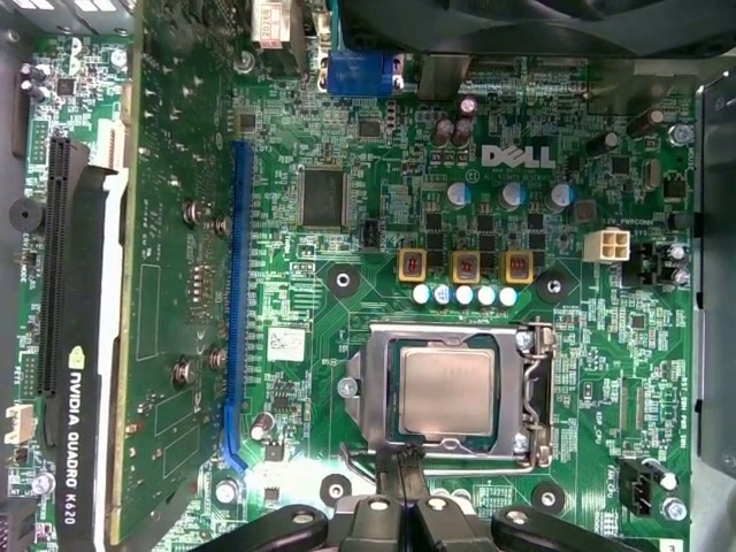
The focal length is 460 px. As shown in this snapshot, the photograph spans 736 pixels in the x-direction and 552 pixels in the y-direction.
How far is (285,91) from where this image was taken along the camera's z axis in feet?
0.546

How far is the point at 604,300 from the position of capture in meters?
0.162

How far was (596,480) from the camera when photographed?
0.525 ft

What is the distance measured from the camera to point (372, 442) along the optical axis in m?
0.158

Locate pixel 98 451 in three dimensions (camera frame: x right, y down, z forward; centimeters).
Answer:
(-5.5, 3.5, 9.3)

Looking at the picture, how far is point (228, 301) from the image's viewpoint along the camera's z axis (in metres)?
0.151

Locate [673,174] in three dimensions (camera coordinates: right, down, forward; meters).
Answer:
(0.111, -0.039, 0.162)

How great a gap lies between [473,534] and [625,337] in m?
0.105

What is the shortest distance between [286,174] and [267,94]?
0.030 meters

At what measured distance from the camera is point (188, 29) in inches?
4.52

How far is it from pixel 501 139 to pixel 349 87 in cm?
5.8

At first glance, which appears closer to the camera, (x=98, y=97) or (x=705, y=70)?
(x=705, y=70)

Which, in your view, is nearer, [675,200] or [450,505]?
[450,505]

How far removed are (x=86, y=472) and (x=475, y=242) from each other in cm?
13.1

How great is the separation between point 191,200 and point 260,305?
0.055 metres

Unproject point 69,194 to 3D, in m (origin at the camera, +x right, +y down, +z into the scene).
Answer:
(-0.103, -0.030, 0.157)

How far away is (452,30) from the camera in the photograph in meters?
0.109

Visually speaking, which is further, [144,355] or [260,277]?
[260,277]

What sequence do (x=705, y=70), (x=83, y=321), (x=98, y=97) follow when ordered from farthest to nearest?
(x=98, y=97) → (x=705, y=70) → (x=83, y=321)

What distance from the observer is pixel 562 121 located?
0.164 meters

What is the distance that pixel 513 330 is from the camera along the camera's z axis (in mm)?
159

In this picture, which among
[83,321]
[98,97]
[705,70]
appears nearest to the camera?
[83,321]

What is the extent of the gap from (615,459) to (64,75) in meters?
0.246
